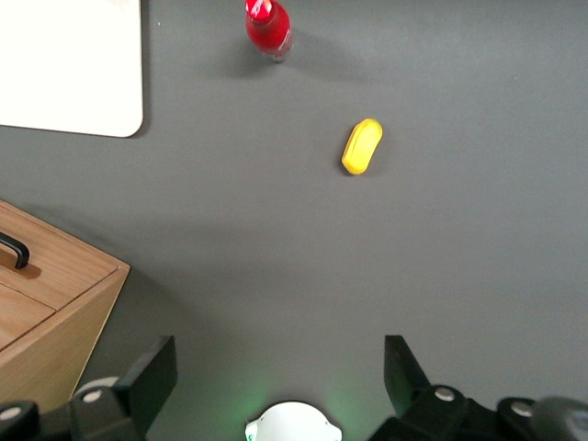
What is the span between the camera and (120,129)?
0.544 metres

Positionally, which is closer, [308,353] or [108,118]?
[108,118]

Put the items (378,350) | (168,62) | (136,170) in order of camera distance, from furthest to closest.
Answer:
(378,350), (136,170), (168,62)

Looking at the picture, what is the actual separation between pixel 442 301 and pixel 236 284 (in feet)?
1.174

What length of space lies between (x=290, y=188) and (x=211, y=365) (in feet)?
1.200

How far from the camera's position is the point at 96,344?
2.134ft

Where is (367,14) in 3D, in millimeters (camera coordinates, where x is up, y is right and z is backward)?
(291, 97, -494)

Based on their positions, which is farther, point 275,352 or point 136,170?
point 275,352

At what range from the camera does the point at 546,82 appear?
51.2cm

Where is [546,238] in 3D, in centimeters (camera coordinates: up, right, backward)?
(-2.9, 40.7, -57.6)

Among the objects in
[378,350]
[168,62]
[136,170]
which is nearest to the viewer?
[168,62]

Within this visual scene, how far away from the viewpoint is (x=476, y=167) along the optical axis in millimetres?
548

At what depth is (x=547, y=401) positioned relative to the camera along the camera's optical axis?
92 mm

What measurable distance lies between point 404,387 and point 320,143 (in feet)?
1.537

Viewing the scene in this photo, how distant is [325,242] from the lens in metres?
0.587

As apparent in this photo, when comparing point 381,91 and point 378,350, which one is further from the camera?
point 378,350

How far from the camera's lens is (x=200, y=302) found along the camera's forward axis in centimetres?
62.3

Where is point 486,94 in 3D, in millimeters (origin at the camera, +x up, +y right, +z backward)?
(187, 278, -519)

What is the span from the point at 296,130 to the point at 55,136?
379mm

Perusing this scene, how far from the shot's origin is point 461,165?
54.8cm

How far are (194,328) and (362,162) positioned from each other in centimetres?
41.6

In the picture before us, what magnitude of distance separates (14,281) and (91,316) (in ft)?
0.390

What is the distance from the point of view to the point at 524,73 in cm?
51.0
